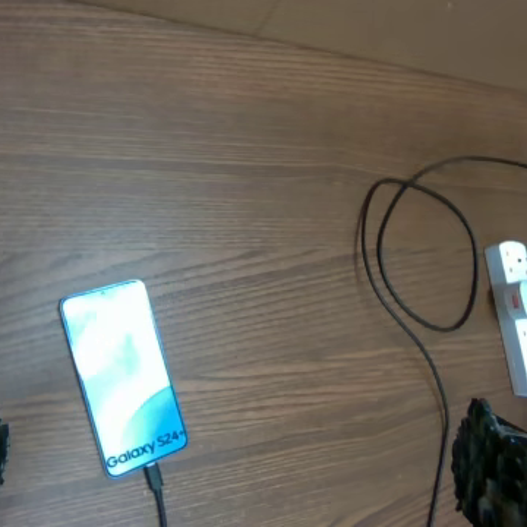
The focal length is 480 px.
Lengthwise, the phone comes in at around 16cm.
The breadth of the phone is about 7cm.
The photo places the phone at a depth of 42cm.
